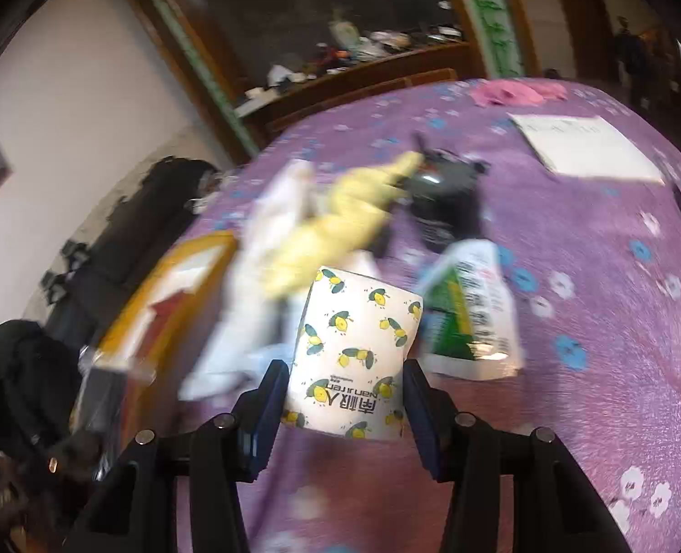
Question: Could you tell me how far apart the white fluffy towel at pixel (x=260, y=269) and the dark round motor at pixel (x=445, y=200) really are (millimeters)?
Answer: Roughly 137 mm

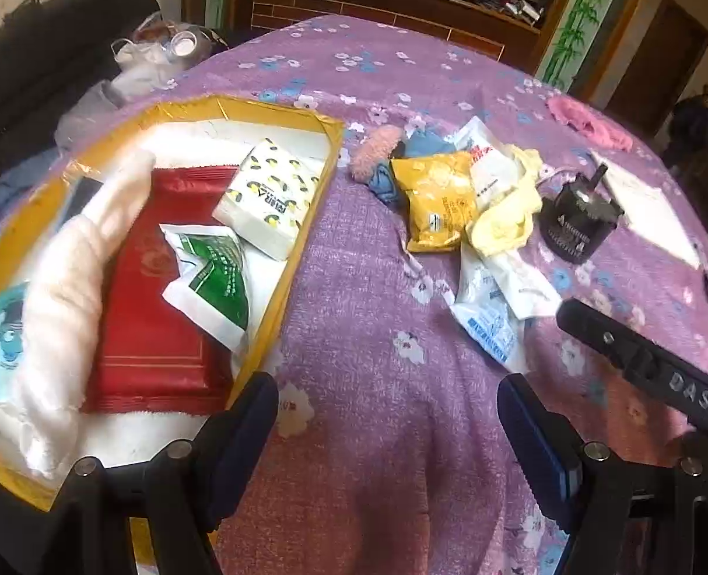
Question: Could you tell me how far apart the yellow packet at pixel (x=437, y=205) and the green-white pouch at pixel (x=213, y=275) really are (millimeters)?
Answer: Roughly 153 mm

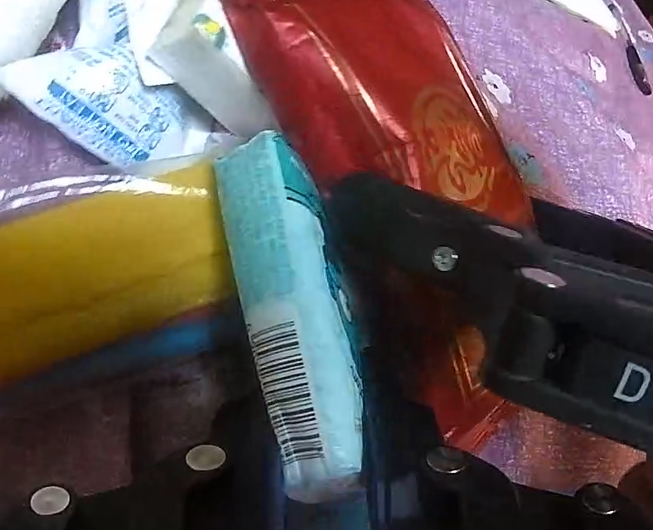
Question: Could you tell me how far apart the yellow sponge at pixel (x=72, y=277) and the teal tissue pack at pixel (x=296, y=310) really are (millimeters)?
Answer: Roughly 47 mm

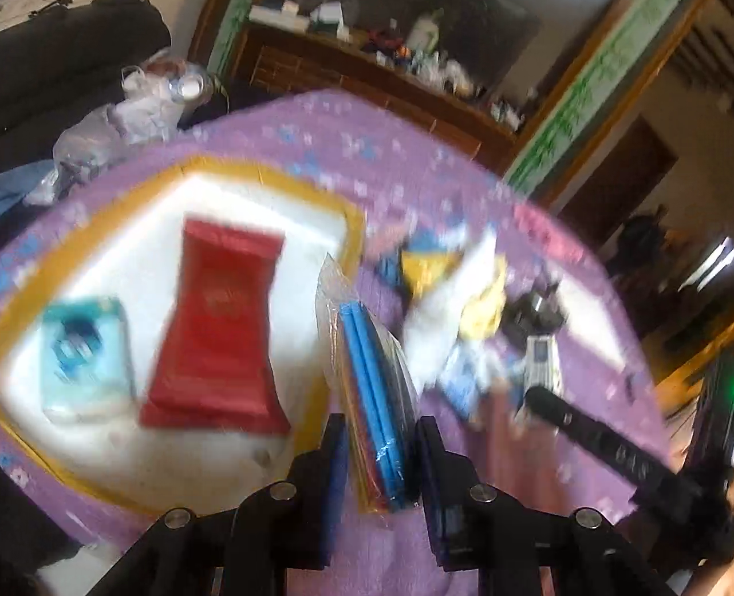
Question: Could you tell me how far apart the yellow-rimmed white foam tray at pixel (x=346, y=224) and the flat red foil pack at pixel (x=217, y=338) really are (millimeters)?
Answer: Roughly 186 mm

